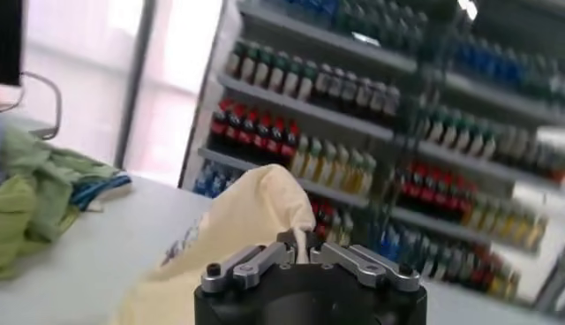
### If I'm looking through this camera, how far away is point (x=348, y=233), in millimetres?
Roughly 1506 mm.

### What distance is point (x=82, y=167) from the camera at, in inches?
Roughly 24.6 in.

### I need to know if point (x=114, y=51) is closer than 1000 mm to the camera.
Nope.

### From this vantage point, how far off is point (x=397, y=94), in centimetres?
Roughly 142.5 cm.

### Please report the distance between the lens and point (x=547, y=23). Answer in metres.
Roughly 1.306 m.

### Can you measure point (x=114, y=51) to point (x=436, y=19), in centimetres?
Roughly 192.8 cm.

